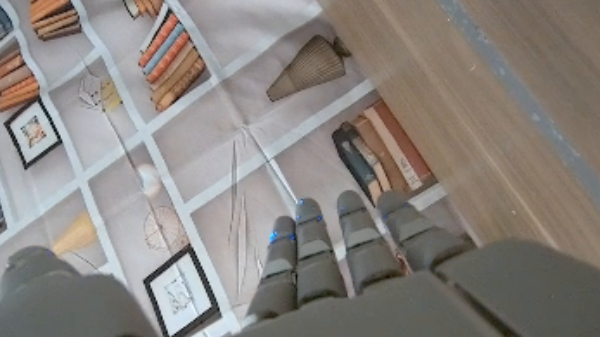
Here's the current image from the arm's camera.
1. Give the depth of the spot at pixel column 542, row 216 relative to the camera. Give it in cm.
34.5
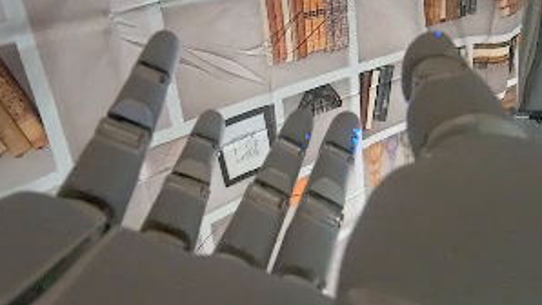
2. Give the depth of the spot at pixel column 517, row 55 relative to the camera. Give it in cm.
111.1
